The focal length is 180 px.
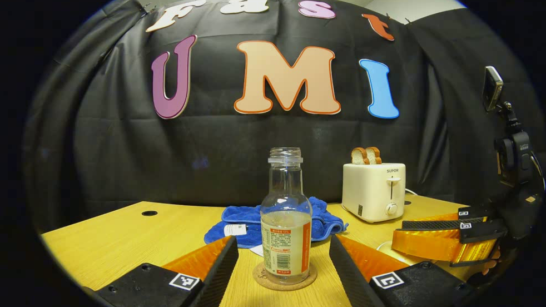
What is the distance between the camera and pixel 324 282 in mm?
170

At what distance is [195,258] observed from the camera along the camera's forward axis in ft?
0.317

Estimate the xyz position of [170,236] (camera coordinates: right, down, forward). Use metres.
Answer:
(-0.232, 0.202, 0.307)

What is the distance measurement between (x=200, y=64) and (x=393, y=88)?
733mm

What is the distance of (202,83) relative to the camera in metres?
0.519

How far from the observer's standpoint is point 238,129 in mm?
519

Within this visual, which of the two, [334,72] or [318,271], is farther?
[334,72]

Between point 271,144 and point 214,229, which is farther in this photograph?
point 271,144

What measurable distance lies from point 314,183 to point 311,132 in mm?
183

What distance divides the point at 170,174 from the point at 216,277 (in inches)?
21.63

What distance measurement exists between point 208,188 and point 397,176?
21.07 inches

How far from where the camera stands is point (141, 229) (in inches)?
12.13

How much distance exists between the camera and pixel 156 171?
53.2cm

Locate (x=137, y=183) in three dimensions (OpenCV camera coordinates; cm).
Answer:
(-53.1, 12.3, 53.7)

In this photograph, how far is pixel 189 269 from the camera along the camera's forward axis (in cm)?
8.1

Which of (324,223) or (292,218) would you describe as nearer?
(292,218)

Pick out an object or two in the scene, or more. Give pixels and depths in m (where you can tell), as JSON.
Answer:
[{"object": "cork coaster", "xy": [284, 281], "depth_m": 0.168}, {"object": "water bottle", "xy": [286, 224]}]

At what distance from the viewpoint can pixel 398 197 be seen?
1.065ft
